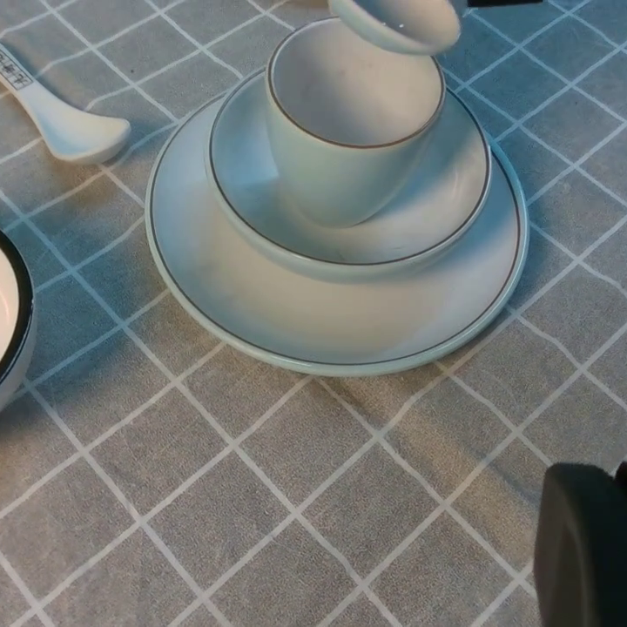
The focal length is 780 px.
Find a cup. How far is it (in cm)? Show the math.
Position in the image: (356, 94)
Endpoints: (270, 97), (417, 158)
Size in the image = √((417 − 270)² + (158 − 97)²) = 159 px
True size ≈ 6.4 cm
Distance from the camera = focal length × true size ÷ size in the image = 780 × 6.4 ÷ 159 = 31.4 cm
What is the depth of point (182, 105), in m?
0.426
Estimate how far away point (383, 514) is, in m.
0.321
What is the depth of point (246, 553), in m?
0.309
